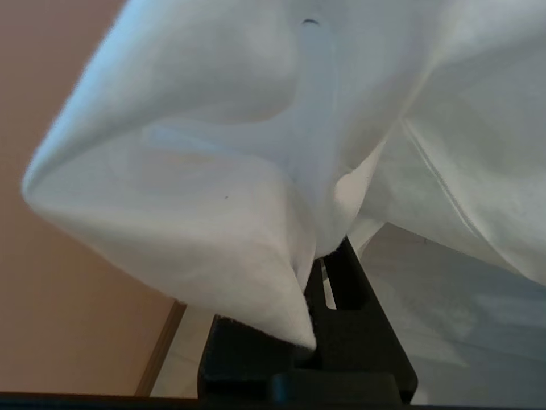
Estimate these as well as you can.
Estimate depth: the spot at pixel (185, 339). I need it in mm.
926 mm
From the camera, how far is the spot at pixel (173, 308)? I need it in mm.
925 mm
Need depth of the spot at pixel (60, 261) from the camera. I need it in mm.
670 mm
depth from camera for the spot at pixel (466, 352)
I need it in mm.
673 mm
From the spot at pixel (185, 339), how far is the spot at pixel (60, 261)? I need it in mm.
389 mm
